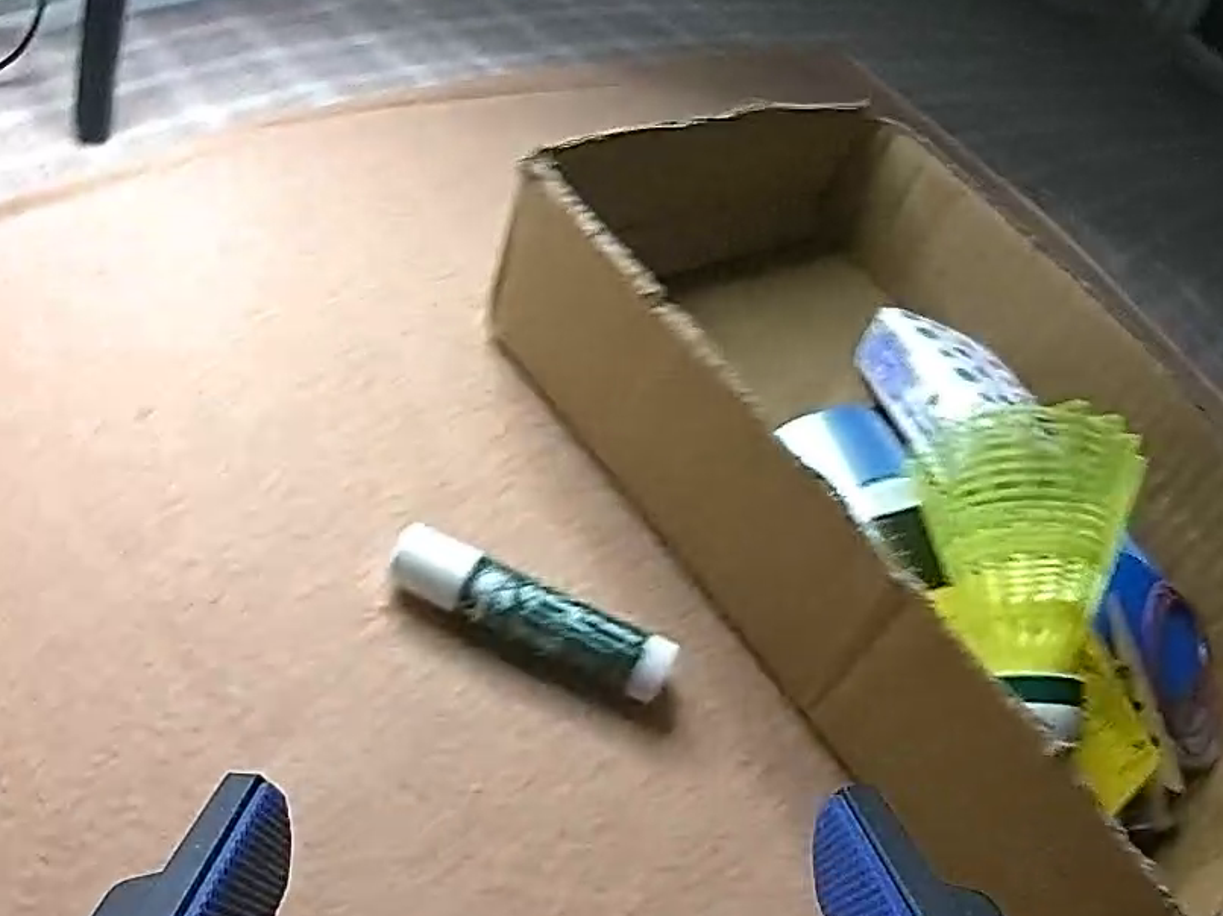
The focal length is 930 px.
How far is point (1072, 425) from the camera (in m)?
0.188
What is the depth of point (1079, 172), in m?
0.525
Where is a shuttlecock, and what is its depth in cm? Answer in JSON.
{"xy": [1038, 523], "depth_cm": 19.0}
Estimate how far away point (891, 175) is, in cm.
32.0
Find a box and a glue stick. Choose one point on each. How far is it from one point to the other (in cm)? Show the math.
Box: pixel (653, 355), depth ≈ 22.1 cm
Glue stick: pixel (533, 610), depth ≈ 21.6 cm
Gap in the image plane ≈ 6.7 cm
Depth gap = 22.1 - 21.6 = 0.5 cm
Total distance = √(gap in the image plane² + depth gap²) = √(6.7² + 0.5²) = 6.7 cm
